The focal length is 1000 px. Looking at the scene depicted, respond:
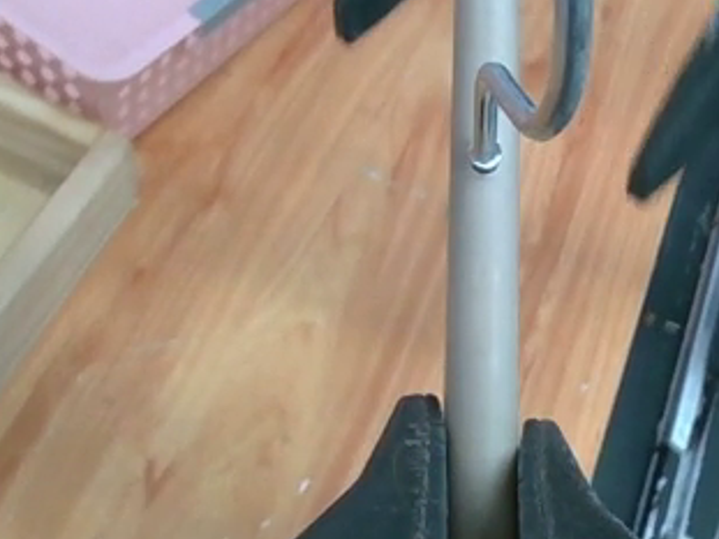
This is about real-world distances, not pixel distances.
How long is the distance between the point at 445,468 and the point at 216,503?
379 mm

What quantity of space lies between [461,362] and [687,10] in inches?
26.05

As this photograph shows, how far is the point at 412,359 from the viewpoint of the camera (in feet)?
1.757

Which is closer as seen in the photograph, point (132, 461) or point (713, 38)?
point (713, 38)

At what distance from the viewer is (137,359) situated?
1.675ft

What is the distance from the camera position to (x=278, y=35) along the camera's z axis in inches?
24.77

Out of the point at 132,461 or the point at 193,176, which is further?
the point at 193,176

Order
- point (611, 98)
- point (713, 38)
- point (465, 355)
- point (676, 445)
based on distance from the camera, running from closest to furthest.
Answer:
point (465, 355), point (713, 38), point (676, 445), point (611, 98)

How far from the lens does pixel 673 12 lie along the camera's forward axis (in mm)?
711

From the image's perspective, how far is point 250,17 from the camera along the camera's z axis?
58.5 cm

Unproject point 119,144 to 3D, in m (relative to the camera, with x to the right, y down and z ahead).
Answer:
(-0.115, -0.060, 0.509)

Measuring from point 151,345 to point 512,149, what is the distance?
0.400 m

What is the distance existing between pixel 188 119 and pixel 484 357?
0.481m

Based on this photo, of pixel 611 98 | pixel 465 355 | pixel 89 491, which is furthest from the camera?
pixel 611 98

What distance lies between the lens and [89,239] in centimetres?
51.4

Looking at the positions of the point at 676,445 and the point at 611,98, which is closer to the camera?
the point at 676,445

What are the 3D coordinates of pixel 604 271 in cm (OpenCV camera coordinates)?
(14.8, 0.1, 58.6)

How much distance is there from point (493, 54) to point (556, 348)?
42.9cm

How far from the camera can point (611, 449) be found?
1.746 feet

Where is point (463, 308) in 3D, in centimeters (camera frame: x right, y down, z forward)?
(1.4, 0.5, 13.2)

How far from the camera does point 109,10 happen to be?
2.013ft

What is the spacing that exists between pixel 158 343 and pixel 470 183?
398 millimetres

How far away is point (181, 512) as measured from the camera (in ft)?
1.562
